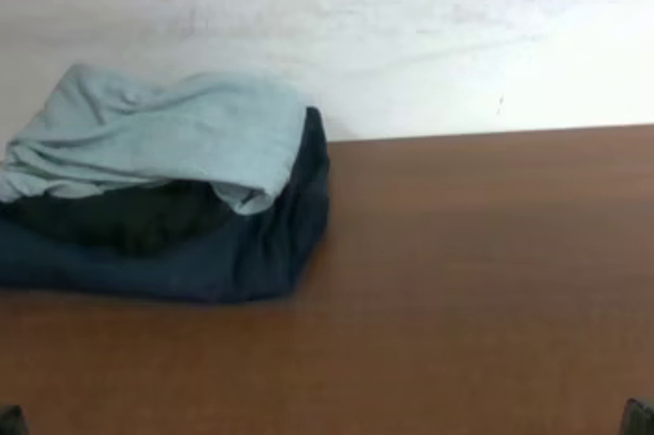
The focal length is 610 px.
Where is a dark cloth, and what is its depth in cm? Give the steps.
Pixel: (134, 220)
Endpoints: (37, 232), (231, 211)
Apparent size = sqrt((231 - 37)^2 + (232 - 211)^2) = 195 px
Actual size ≈ 13.7 cm
Distance = focal length * actual size / apparent size = 610 * 13.7 / 195 = 42.9 cm
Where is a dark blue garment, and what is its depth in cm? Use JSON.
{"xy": [238, 264], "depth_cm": 39.6}
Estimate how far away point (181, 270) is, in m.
0.393
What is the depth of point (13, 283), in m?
0.433
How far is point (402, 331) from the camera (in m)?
0.366
